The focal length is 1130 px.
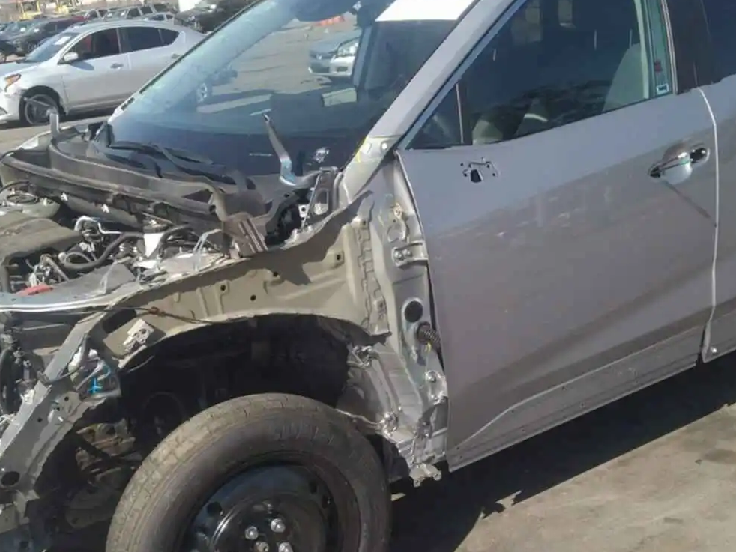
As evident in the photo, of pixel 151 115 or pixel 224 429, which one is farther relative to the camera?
pixel 151 115

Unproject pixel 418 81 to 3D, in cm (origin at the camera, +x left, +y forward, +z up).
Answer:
(-16, 350, 60)

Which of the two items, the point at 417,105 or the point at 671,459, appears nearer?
the point at 417,105

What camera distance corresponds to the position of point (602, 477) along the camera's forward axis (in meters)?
4.33

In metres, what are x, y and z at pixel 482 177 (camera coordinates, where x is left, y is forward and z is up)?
(-0.35, 3.42, 0.30)

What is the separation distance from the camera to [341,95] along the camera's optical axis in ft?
12.5

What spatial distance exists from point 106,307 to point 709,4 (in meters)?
2.47

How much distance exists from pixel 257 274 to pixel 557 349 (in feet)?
3.52

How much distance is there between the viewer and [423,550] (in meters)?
3.95

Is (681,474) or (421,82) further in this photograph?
(681,474)

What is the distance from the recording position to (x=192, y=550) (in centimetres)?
309

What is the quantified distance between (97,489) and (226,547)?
491 millimetres

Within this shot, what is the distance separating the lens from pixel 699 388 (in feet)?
16.7

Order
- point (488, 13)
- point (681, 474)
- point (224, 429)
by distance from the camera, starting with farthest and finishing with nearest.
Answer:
1. point (681, 474)
2. point (488, 13)
3. point (224, 429)

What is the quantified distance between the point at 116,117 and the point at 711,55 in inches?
90.4

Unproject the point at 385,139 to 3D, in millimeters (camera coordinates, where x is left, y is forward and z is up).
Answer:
(-53, 3346, 402)

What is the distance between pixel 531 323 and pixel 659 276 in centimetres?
60

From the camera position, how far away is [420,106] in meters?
3.42

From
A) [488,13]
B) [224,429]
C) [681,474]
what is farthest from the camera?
[681,474]

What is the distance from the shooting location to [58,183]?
399 centimetres

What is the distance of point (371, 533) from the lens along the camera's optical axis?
11.1 ft

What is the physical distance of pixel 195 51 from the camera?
15.9ft

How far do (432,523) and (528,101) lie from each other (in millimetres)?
1581
